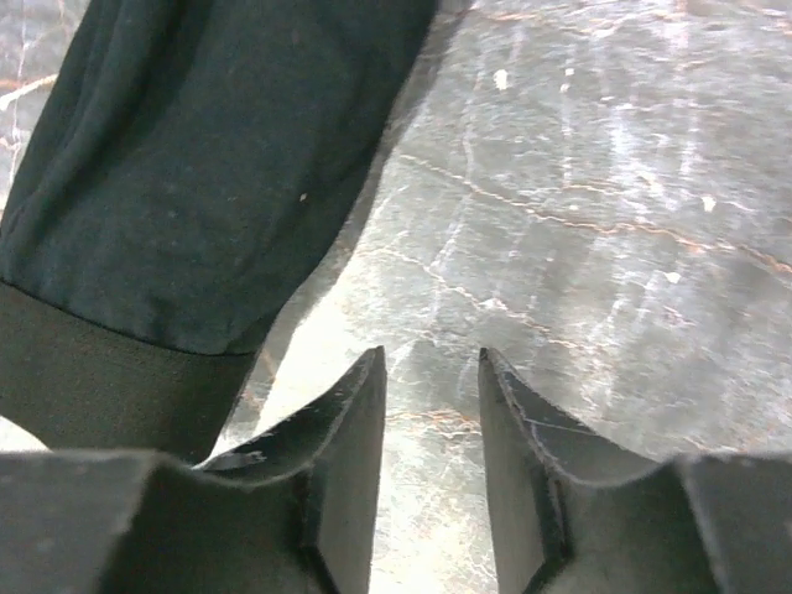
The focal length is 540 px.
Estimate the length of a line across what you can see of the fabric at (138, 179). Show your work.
Actual span ~ 9.6 cm
Edge pixels: (32, 135), (322, 256)
Apparent span = sqrt((322 - 32)**2 + (256 - 135)**2) = 314 px
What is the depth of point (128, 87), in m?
0.141
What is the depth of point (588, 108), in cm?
16.1
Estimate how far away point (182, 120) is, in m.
0.144
